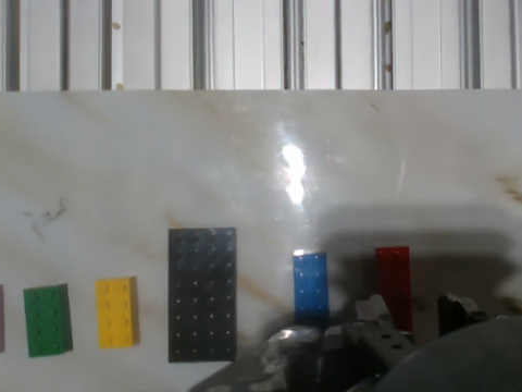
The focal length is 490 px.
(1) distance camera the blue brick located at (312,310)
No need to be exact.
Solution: That's 24 centimeters.
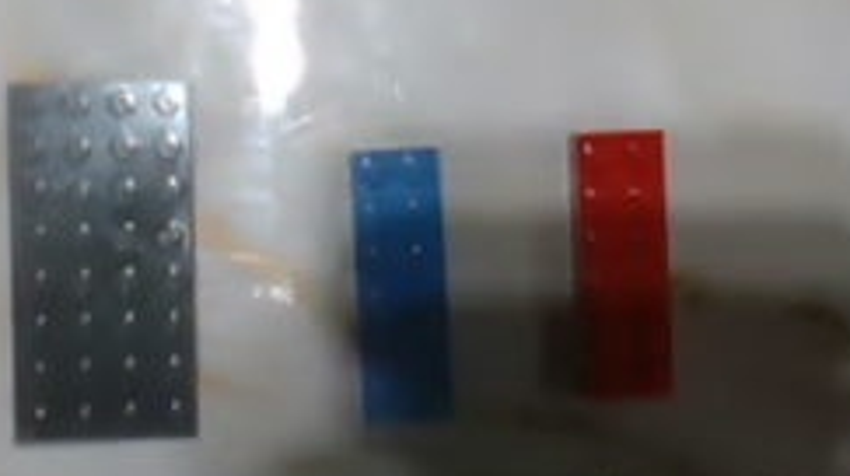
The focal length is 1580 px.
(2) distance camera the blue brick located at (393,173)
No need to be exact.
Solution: That's 28 centimeters.
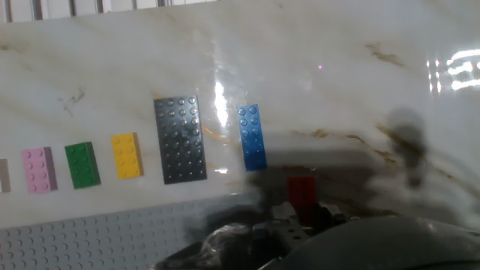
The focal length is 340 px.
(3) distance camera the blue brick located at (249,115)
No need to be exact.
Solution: That's 25 centimeters.
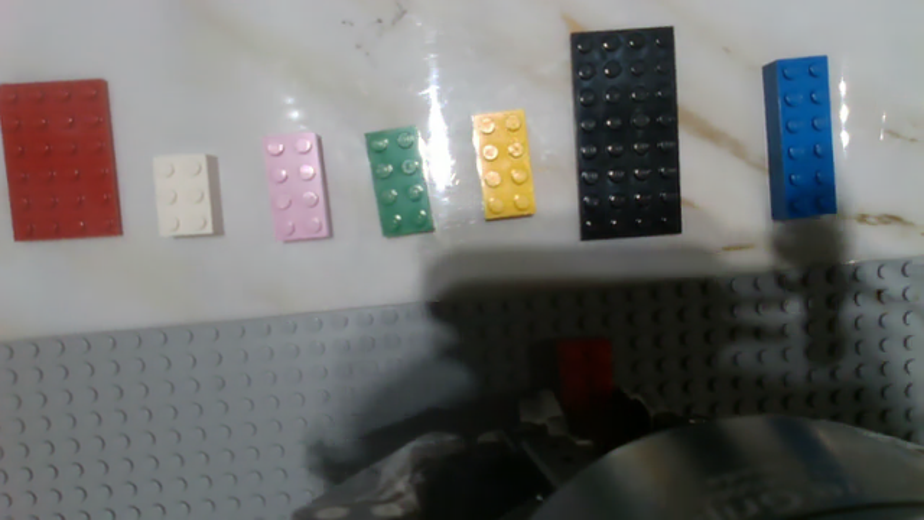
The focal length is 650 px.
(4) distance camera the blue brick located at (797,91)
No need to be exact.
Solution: That's 20 centimeters.
